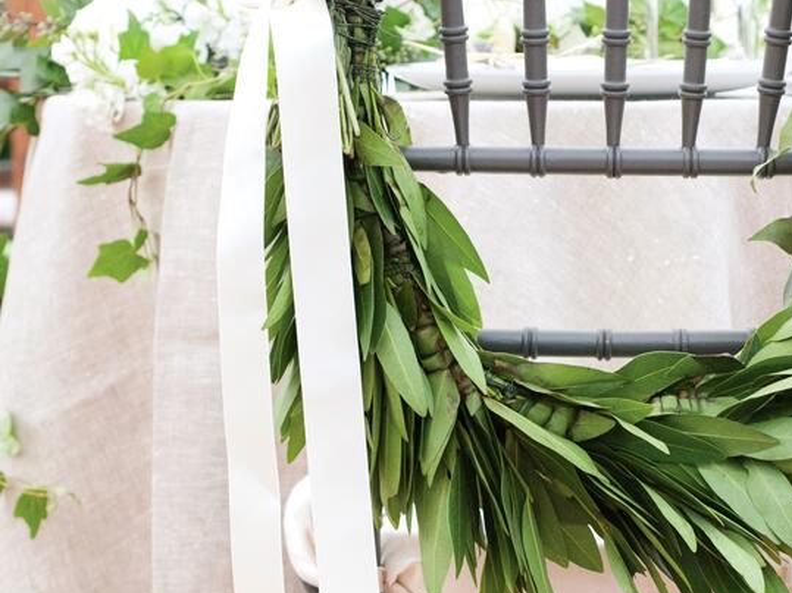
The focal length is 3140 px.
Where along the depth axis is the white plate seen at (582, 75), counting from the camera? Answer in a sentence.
Judging by eye, the white plate seen at (582, 75) is 2.63 metres from the camera.
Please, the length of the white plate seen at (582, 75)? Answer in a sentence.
At full length, the white plate seen at (582, 75) measures close to 0.31 metres.
